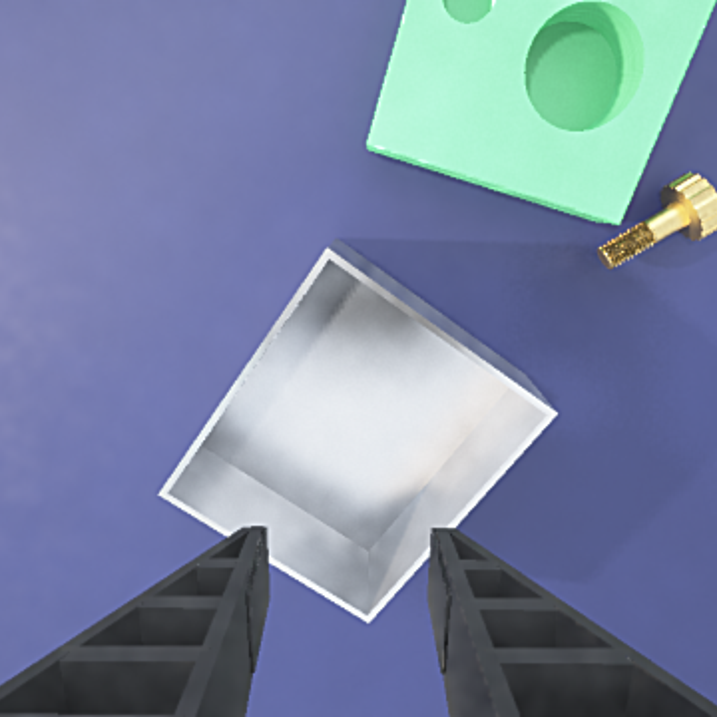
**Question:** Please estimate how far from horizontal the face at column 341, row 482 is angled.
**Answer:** 0°

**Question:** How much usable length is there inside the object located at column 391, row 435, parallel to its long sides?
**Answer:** 3 in

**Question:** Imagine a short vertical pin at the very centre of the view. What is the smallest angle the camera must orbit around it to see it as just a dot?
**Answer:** 17°

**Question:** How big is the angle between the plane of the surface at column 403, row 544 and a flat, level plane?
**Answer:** 90°

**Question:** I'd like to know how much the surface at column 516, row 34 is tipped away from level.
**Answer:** 0°

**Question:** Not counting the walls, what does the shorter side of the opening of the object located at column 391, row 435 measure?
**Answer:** 3 in

